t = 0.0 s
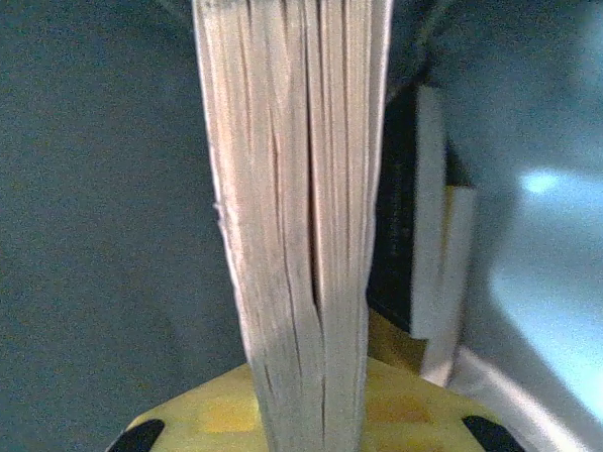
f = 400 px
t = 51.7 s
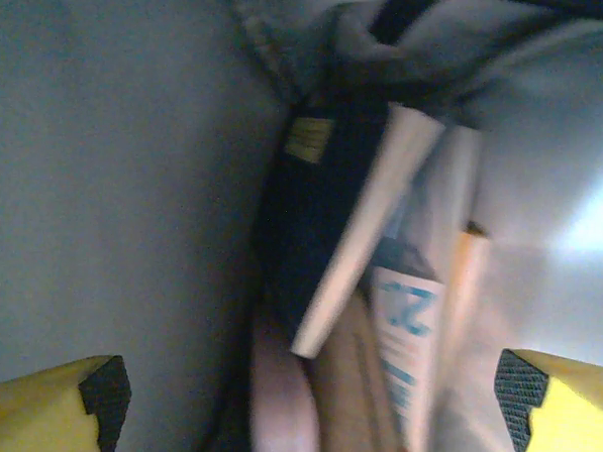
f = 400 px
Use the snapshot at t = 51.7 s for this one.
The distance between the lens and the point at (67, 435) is 7.3 cm.
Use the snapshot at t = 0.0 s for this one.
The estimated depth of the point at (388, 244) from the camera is 24.9 cm.
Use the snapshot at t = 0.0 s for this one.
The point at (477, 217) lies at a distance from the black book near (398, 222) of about 4.6 cm.
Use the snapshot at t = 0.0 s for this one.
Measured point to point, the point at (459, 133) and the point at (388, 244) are 7.8 cm apart.
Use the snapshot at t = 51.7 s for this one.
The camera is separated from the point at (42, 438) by 6.7 cm.
